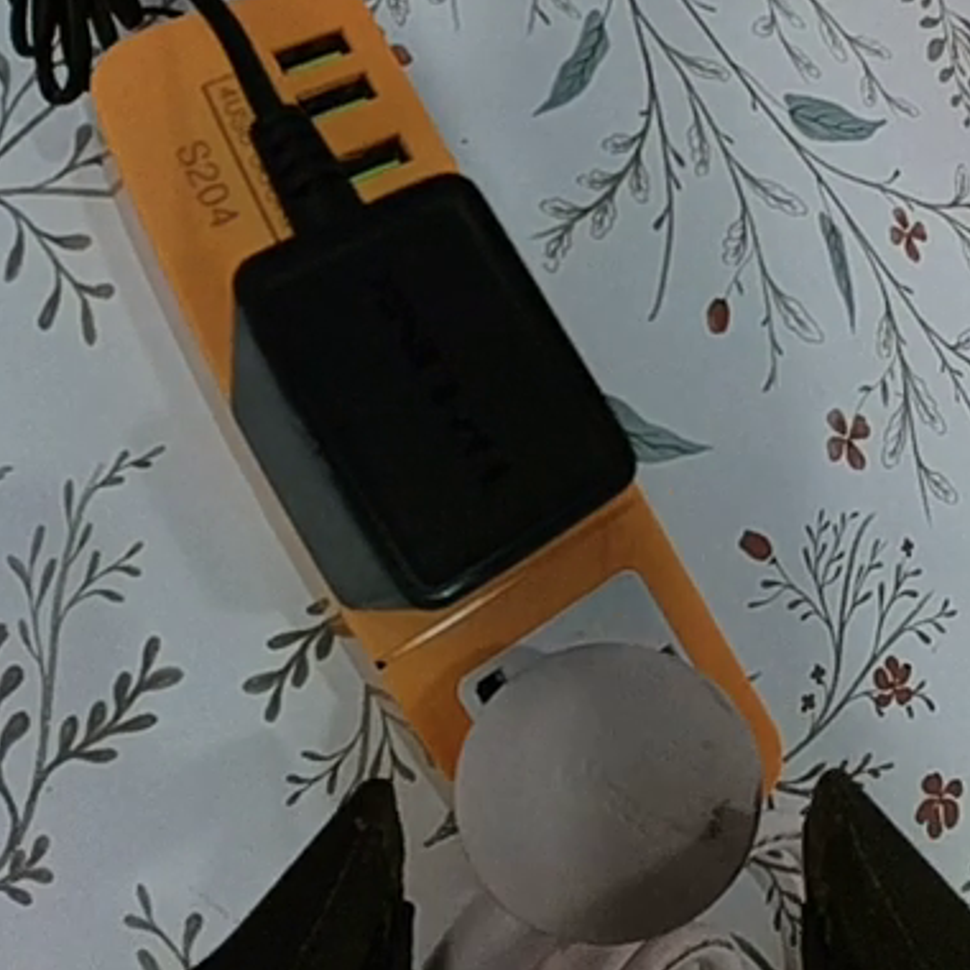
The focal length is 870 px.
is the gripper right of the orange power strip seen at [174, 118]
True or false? true
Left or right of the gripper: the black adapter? left
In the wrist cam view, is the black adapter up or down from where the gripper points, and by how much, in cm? up 5.2 centimeters
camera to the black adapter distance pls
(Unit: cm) 7.4 centimeters
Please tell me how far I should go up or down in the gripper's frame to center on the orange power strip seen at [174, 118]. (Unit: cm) up 7.2 centimeters
